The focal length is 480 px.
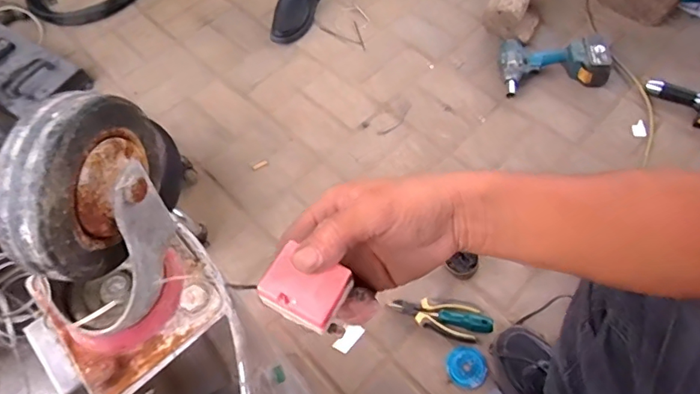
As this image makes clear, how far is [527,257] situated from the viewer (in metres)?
0.326

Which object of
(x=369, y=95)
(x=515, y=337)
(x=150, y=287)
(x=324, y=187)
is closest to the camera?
(x=150, y=287)

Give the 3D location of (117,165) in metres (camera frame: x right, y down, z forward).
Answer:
(-0.120, -0.017, 0.256)

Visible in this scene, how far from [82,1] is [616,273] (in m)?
1.563

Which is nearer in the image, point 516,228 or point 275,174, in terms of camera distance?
point 516,228

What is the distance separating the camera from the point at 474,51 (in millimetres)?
1156

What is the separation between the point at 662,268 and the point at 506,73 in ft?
2.709

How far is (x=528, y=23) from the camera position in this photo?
1.125 m

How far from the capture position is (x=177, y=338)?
30.2 cm

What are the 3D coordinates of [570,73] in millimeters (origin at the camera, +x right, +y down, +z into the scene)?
(514, -288, 1066)

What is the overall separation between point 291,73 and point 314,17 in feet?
0.686

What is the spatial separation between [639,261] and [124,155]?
332 mm

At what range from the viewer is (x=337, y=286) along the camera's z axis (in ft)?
0.883

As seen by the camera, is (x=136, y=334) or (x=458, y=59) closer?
(x=136, y=334)

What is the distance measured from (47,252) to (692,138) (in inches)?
46.43

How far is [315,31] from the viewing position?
1.261m

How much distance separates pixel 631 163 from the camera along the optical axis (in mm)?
936

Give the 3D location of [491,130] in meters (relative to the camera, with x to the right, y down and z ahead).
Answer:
(0.319, -0.149, 1.047)

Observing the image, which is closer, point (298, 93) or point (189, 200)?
point (189, 200)

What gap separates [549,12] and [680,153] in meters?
0.477

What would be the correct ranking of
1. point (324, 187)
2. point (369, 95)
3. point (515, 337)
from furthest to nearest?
point (369, 95)
point (324, 187)
point (515, 337)

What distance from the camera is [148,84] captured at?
1.218 metres

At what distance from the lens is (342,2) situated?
1.292 m
